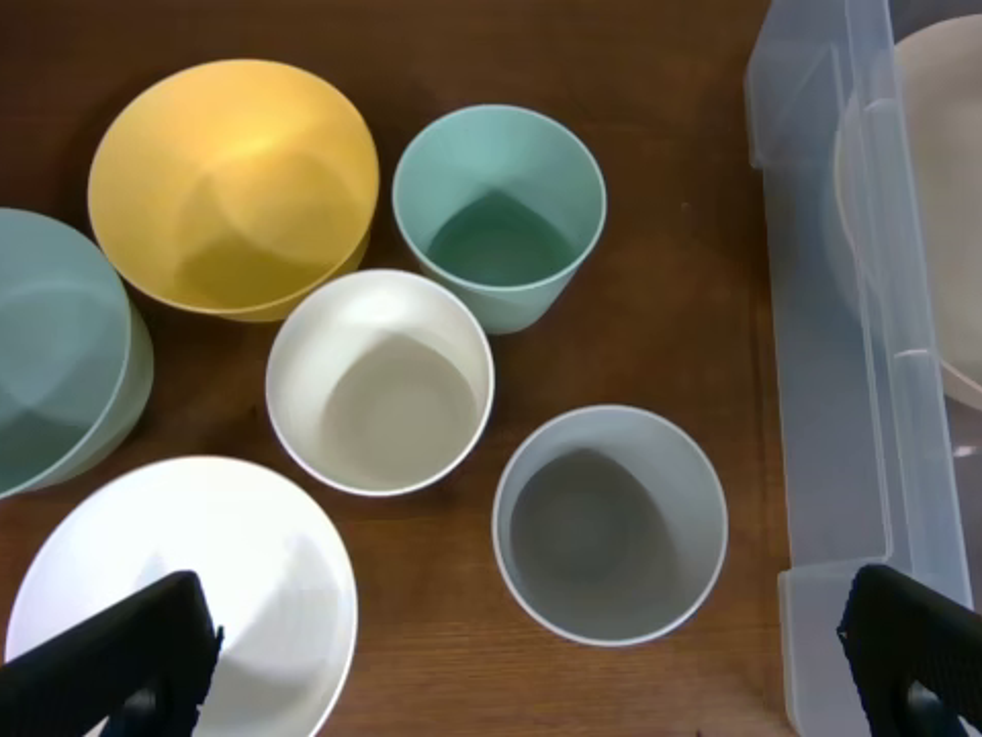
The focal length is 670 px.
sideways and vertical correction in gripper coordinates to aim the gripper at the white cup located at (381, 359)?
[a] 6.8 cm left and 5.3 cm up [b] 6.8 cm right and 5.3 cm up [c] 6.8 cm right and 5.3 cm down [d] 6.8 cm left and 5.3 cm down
d
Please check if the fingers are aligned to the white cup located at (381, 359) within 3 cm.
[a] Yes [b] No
b
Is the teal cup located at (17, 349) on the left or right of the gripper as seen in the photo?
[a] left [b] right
a
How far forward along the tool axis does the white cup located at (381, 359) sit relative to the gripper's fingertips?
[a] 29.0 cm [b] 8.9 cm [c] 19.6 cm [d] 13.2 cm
c
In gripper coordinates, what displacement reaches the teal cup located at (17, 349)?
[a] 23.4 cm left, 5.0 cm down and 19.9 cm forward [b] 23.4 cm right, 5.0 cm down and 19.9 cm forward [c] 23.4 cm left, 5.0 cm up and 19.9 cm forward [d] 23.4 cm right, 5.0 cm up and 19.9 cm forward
a
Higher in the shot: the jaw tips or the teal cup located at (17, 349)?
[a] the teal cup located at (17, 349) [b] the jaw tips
a
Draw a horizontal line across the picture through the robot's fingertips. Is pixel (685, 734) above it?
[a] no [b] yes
a
